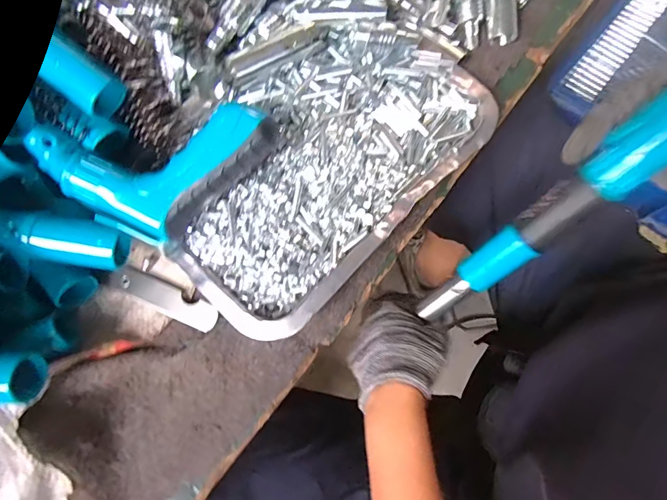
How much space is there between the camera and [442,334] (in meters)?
0.369

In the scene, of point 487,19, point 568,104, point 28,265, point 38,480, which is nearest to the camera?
point 38,480

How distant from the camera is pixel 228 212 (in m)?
0.288

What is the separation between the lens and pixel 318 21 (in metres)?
0.307

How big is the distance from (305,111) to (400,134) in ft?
0.237

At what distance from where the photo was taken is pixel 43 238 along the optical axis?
26.8 centimetres

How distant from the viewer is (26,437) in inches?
9.90

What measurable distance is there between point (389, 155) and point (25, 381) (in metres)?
0.276

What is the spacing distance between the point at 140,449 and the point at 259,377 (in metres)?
0.093

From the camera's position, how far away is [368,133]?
0.957ft

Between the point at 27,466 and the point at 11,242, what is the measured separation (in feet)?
0.457

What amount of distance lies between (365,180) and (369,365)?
0.168 m

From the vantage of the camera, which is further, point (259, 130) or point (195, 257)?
point (195, 257)

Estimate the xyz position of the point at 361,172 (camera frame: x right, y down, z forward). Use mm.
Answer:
(20, -56, 292)

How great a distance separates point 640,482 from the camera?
18.2 centimetres

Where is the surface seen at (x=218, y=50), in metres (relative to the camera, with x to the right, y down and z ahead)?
(-0.083, -0.143, 0.289)

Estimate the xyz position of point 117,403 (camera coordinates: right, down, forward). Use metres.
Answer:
(-0.153, 0.109, 0.286)

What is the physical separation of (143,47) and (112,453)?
0.282 meters

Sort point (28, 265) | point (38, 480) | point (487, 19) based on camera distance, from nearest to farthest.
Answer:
point (38, 480), point (28, 265), point (487, 19)

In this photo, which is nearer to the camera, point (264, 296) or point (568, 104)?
point (264, 296)

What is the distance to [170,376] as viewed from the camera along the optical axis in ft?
0.945

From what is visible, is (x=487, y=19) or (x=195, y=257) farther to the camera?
(x=487, y=19)

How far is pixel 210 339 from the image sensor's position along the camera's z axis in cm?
29.1
